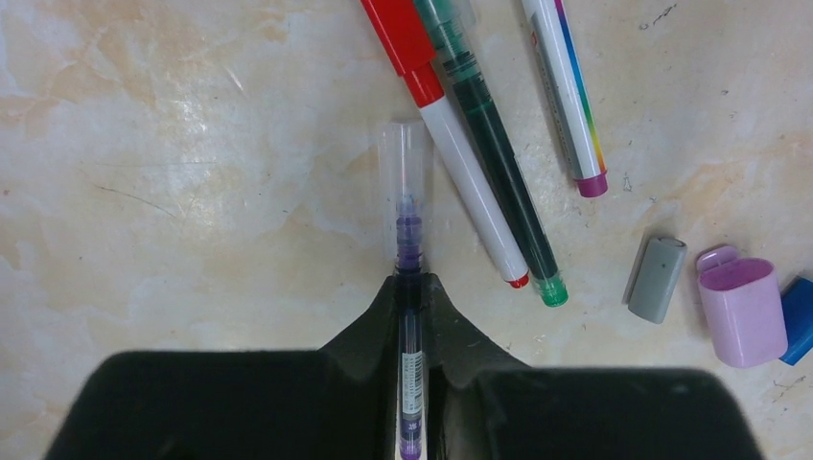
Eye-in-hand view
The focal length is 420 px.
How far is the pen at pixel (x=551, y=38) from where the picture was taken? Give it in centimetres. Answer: 11.5 centimetres
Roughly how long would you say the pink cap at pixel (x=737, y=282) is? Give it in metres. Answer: 0.046 metres
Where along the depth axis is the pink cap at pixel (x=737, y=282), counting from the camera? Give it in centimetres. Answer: 14.2 centimetres
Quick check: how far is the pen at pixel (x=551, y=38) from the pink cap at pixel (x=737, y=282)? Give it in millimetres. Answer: 106 millimetres
